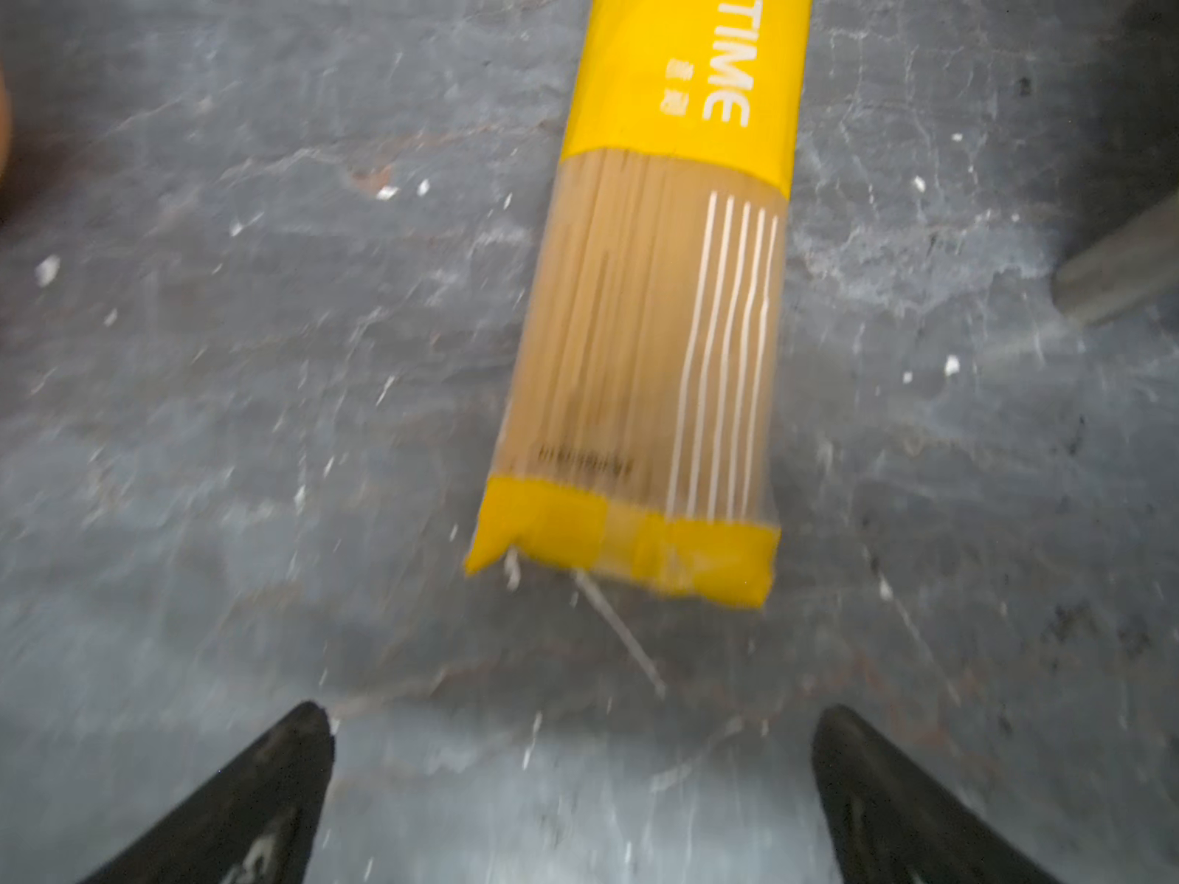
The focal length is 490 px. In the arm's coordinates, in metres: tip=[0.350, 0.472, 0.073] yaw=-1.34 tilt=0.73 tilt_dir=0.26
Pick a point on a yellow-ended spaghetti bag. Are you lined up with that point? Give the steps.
Yellow-ended spaghetti bag: at (628, 481)
Spot straight below the gripper: (576, 672)
Offset right in the picture ≈ 0.015 m
Offset up in the picture ≈ 0.050 m
Picture right, in the arm's axes = (cos(yaw), sin(yaw)) = (cos(-1.34), sin(-1.34)) = (0.229, -0.973)
Picture up, in the arm's axes = (-sin(yaw), cos(yaw)) = (0.973, 0.229)
Move = offset right * picture right + offset up * picture up = 0.015 * (0.229, -0.973) + 0.050 * (0.973, 0.229) = (0.052, -0.003) m
Target = tip + move = (0.350, 0.472) + (0.052, -0.003) = (0.402, 0.469) m
Distance to move = sqrt(0.052^2 + (-0.003)^2) = 0.052 m
Lined up (within 0.02 m)? 0.052 >= 0.02, so no
